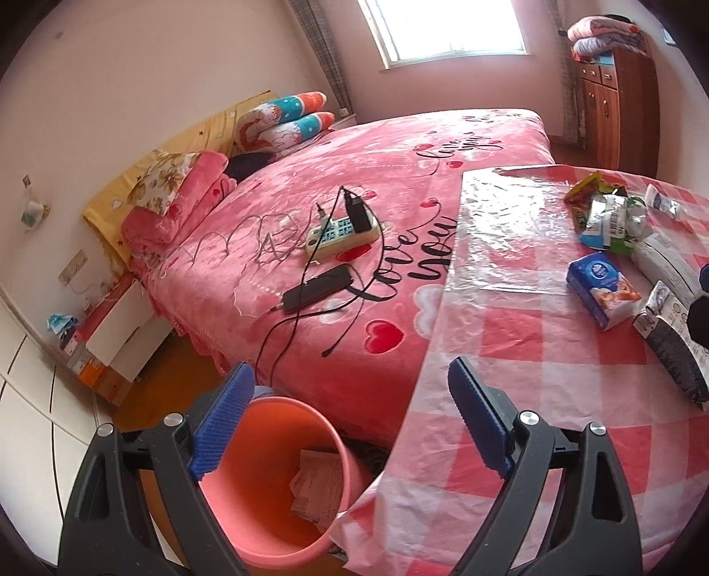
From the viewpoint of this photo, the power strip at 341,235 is 58.1 cm away.
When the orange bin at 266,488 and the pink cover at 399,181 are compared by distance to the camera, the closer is the orange bin.
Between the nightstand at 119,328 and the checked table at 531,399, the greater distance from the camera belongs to the nightstand.
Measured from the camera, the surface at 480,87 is 173.6 cm away.
